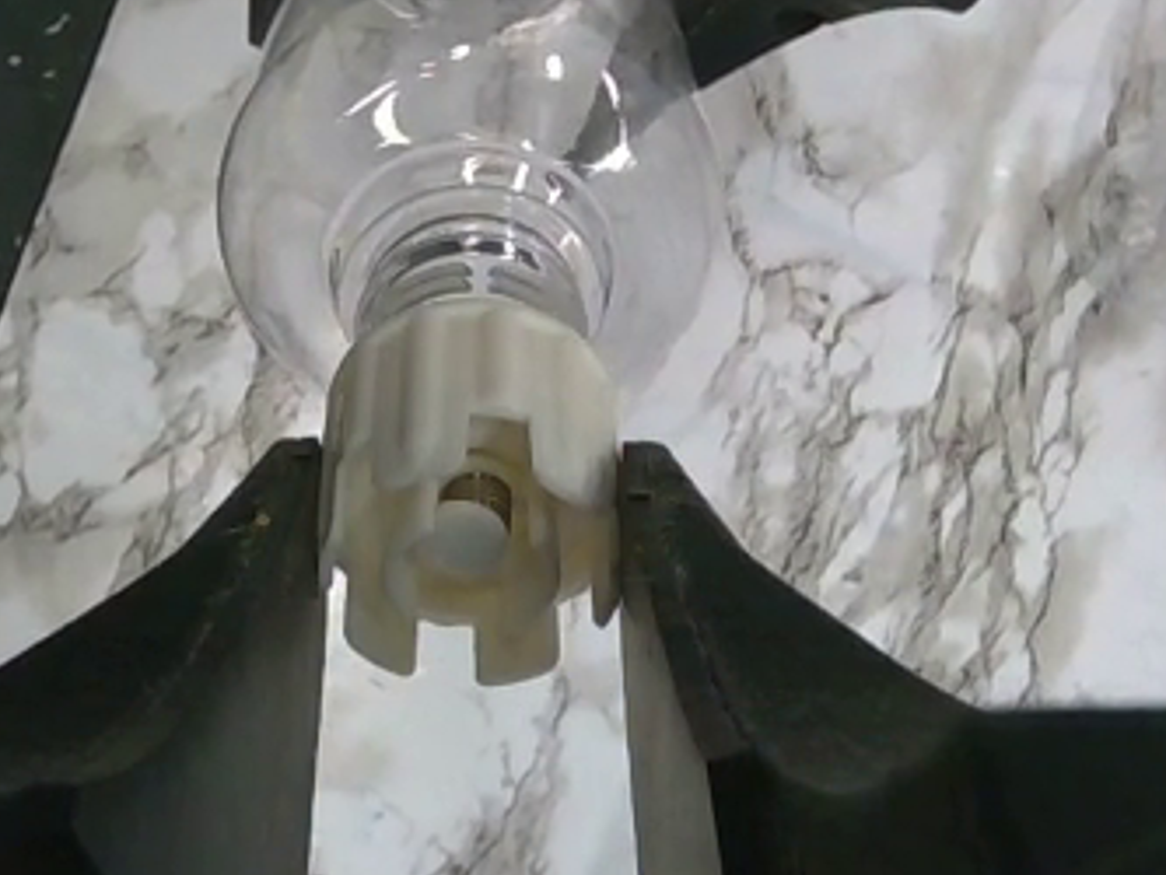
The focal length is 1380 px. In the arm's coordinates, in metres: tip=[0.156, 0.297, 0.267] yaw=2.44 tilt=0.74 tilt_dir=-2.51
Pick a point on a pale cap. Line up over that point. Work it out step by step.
Pale cap: at (477, 470)
Where the gripper would land: (478, 476)
Error right in the image ≈ -0.001 m
Error up in the image ≈ 0.003 m
Image right, in the arm's axes = (cos(yaw), sin(yaw)) = (cos(2.44), sin(2.44)) = (-0.764, 0.645)
Image up, in the arm's axes = (-sin(yaw), cos(yaw)) = (-0.645, -0.764)
Move = error right × image right + error up × image up = -0.001 × (-0.764, 0.645) + 0.003 × (-0.645, -0.764) = (-0.001, -0.003) m
Target = tip + move = (0.156, 0.297) + (-0.001, -0.003) = (0.155, 0.294) m
Length of the move = √((-0.001)² + (-0.003)²) = 0.003 m
Lined up before moving (within 0.02 m)? 0.003 < 0.02, so yes
